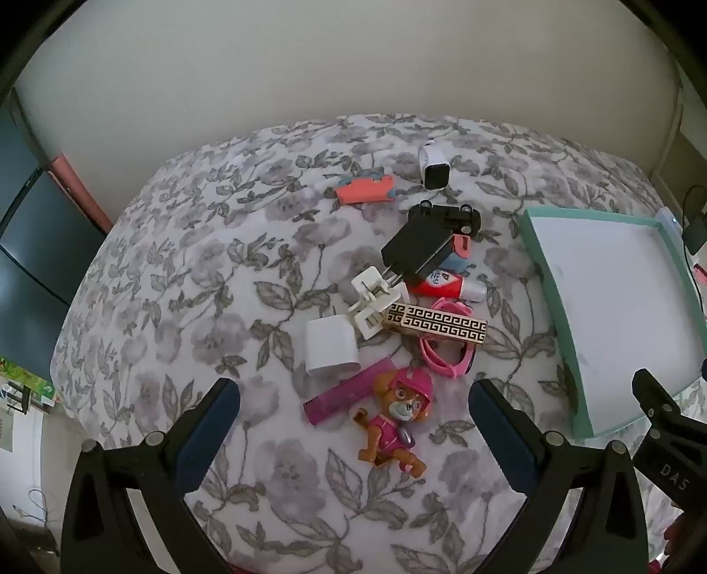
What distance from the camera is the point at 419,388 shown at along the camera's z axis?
168 millimetres

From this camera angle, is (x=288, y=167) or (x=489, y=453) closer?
(x=489, y=453)

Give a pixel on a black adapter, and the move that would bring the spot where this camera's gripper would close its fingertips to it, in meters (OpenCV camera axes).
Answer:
(418,250), offset (0.052, -0.077, 0.076)

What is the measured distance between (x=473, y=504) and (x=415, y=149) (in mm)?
430

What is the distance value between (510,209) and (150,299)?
48.4 cm

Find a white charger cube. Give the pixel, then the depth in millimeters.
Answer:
(329, 348), 203 millimeters

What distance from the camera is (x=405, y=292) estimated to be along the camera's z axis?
0.716 ft

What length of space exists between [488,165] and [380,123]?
0.219 metres

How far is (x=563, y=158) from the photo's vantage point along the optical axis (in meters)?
0.300

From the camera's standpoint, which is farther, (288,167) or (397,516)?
(288,167)

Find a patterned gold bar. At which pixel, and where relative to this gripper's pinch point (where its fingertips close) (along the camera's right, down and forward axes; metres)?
(435, 329), offset (0.061, -0.016, 0.060)

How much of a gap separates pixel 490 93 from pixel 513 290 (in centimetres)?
42.7

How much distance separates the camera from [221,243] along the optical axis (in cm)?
32.3

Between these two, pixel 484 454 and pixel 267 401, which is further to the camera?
pixel 267 401

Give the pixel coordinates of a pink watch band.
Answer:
(446, 355)

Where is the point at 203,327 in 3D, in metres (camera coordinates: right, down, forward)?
(-0.164, 0.026, 0.266)

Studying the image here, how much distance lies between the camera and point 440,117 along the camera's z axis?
393 mm

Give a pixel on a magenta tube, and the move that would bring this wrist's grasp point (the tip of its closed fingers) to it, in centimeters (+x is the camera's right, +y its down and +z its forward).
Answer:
(347, 391), offset (-0.4, 3.2, 7.1)

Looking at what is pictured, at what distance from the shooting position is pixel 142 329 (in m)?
0.286

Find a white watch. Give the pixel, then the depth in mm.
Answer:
(432,169), 266 mm

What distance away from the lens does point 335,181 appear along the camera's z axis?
325mm

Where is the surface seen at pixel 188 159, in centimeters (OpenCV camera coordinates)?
(-42.2, -37.4, 53.5)

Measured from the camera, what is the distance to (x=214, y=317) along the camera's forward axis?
27.0 cm
